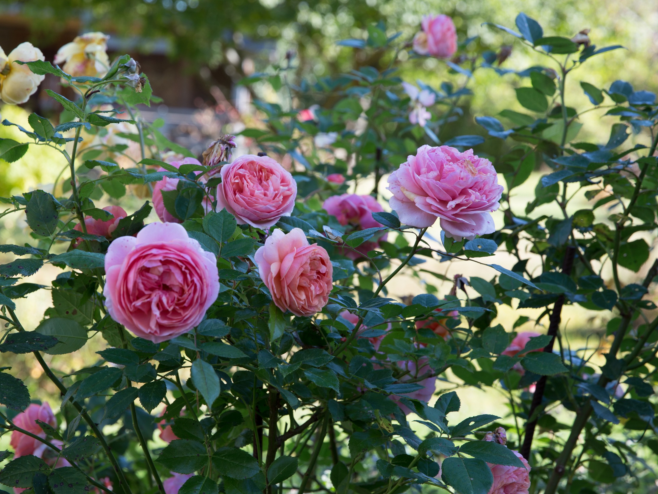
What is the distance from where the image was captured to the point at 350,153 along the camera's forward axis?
1.48 metres

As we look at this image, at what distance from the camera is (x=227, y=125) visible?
7945 millimetres

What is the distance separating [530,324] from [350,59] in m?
7.75

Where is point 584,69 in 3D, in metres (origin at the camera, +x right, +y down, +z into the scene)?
(4.29, -2.99, 9.85)

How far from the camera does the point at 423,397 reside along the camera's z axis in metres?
0.94

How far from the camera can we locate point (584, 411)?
3.48 ft

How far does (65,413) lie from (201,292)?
644mm

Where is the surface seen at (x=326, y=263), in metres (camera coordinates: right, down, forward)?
(0.00, 0.02, 0.64)

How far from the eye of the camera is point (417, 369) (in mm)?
827

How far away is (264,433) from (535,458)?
2.42 ft

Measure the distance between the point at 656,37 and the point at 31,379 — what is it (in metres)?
8.46

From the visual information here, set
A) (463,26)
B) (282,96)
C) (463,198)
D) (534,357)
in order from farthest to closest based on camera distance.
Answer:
(463,26) → (282,96) → (534,357) → (463,198)

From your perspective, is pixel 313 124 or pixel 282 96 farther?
pixel 282 96

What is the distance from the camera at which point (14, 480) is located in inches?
28.6

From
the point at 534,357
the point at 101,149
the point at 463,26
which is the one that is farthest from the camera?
the point at 463,26

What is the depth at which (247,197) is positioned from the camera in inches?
27.3

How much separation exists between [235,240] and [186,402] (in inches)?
9.9

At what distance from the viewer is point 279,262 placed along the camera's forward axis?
612mm

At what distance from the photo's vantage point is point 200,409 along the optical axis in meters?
0.90

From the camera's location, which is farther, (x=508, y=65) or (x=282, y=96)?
(x=508, y=65)

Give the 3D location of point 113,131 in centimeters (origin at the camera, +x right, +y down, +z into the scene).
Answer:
(-42, -23, 112)

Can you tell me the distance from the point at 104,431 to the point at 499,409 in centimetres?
186
